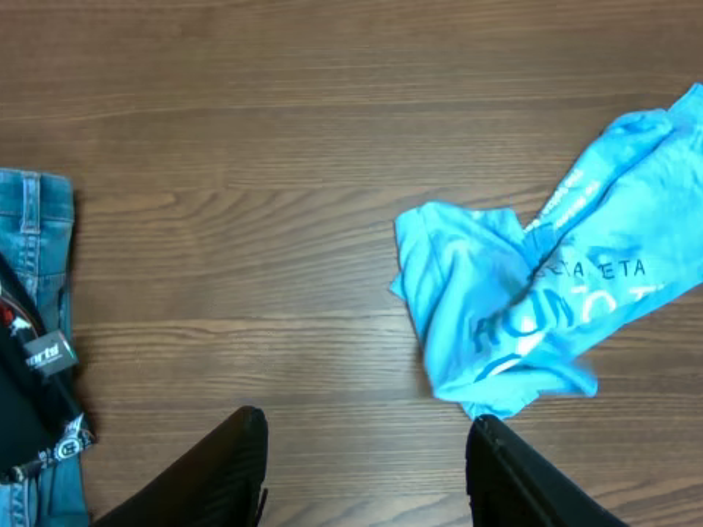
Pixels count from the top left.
Q1. If you measured straight from the spot at pixel <210, 423> to the spot at pixel <520, 28> with a ruler, what would you get? Round it. Write numbers in words.
A1. Fifty-one centimetres.

Q2. Estimate the distance from the camera to the spot at pixel <210, 423>. Round it. Write numbers in words.
A2. Forty-two centimetres.

Q3. What's the spatial distance between the spot at pixel <65, 63> and the spot at pixel <254, 381>? Round it. Write numbers in words.
A3. Thirty-seven centimetres.

Q4. what is distance between the spot at pixel <142, 166> and the spot at pixel <689, 73>
Round it. Write numbers in words.
A4. Fifty-eight centimetres.

Q5. is the spot at pixel <254, 381> behind the spot at pixel <689, 73> depth-wise
A5. No.

